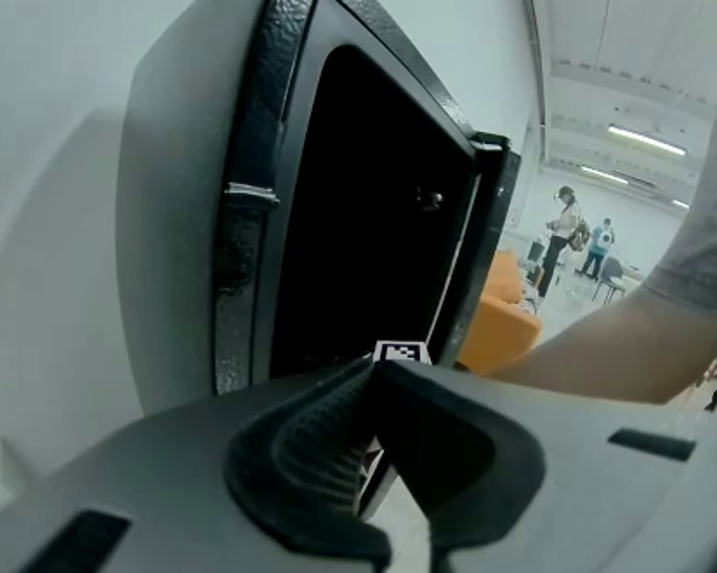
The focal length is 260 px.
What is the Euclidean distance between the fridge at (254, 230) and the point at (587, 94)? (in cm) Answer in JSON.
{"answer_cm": 395.0}
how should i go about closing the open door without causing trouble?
make sure the gripper and the arm are clear of the opening, then push the door gently until it shuts.
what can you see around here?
an open dark appliance or cabinet, gripper jaws, someone's arm, an orange seat-like thing, people, a chair and ceiling lights
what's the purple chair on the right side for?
there's no purple chair there, the big seat-like thing on the right is orange.
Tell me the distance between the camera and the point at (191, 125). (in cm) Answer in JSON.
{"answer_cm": 6.8}
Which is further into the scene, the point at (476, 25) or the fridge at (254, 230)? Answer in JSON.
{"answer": "point at (476, 25)"}
